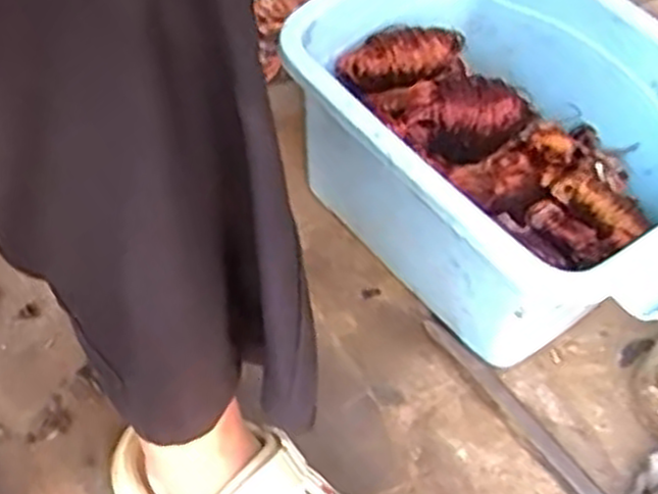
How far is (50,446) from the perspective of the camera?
0.55m

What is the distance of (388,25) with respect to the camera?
2.041 feet

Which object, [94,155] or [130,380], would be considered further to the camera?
[130,380]

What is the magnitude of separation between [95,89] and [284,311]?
12.7 cm

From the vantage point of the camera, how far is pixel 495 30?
25.62 inches

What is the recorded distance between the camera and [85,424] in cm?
55.4

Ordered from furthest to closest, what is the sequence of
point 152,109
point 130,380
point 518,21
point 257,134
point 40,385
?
point 518,21 > point 40,385 > point 130,380 > point 257,134 > point 152,109

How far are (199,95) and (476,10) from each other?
17.75 inches

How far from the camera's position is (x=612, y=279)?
1.561 ft

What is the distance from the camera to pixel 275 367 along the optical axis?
34.4 centimetres

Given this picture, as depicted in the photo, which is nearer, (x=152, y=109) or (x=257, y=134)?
(x=152, y=109)

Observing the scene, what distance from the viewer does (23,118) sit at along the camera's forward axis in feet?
0.76

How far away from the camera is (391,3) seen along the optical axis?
620 mm

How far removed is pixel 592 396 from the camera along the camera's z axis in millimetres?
595

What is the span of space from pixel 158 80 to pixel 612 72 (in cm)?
43.8

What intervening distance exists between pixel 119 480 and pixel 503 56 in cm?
42.6

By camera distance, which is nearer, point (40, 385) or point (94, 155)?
point (94, 155)

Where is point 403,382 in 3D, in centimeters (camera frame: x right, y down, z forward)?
(5.2, 9.9, 59.4)

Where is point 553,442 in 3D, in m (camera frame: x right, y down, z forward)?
(0.148, 0.132, 0.560)

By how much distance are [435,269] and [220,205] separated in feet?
0.93

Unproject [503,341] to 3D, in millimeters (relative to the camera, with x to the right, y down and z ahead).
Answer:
(114, 65, 560)

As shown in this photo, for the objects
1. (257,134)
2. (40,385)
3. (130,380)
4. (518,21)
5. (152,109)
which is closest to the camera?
(152,109)

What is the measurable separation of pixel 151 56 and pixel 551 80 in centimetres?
46.4
